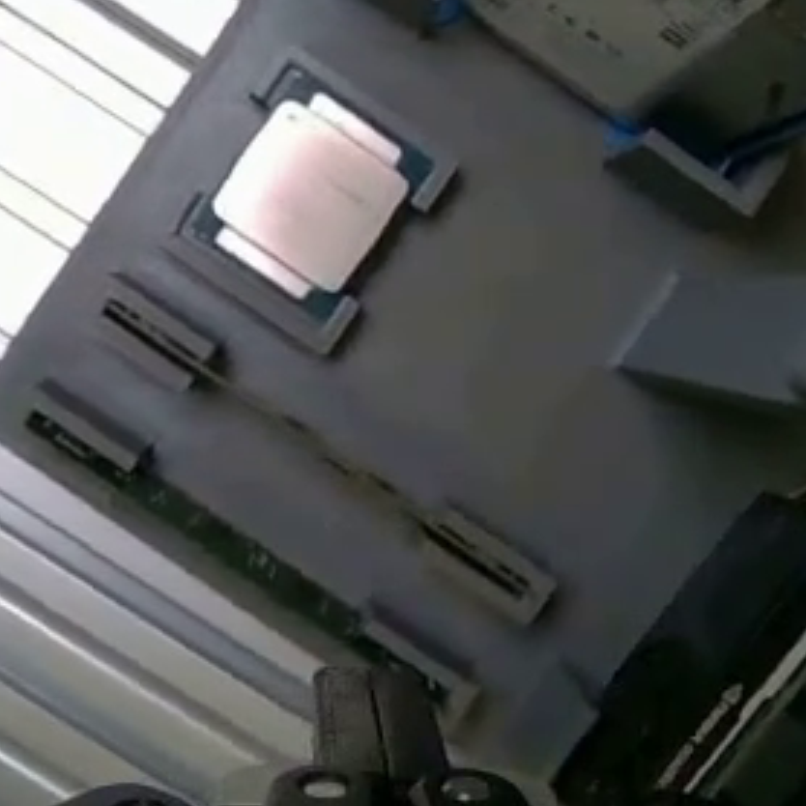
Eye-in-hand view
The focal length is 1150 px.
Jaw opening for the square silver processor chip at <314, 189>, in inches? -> 1.6 in
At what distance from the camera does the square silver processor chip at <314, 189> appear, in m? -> 0.305 m
